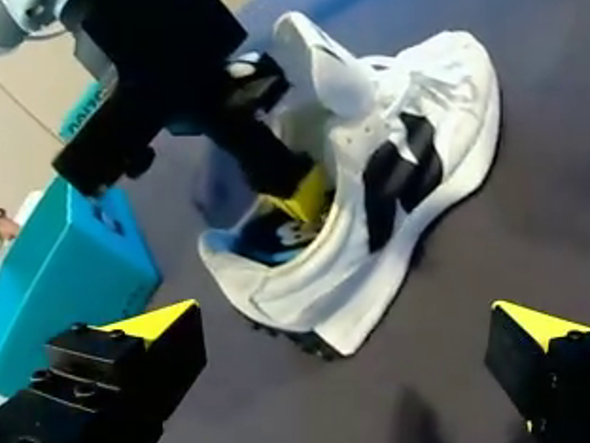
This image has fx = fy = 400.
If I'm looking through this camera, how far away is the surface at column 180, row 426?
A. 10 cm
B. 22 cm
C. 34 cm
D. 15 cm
C
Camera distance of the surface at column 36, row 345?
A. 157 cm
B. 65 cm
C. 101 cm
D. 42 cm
D
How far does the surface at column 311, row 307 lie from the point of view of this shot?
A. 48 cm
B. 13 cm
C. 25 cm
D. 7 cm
C
